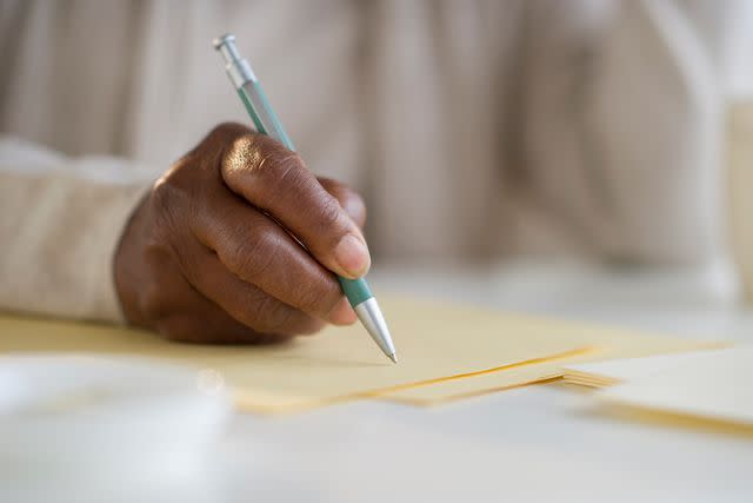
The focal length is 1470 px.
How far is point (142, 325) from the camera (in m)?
0.60
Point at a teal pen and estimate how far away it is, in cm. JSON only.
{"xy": [278, 133], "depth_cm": 54.8}
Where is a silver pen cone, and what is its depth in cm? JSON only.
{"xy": [377, 326], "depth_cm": 52.0}
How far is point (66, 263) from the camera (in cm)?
63.4
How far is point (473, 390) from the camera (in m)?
0.47
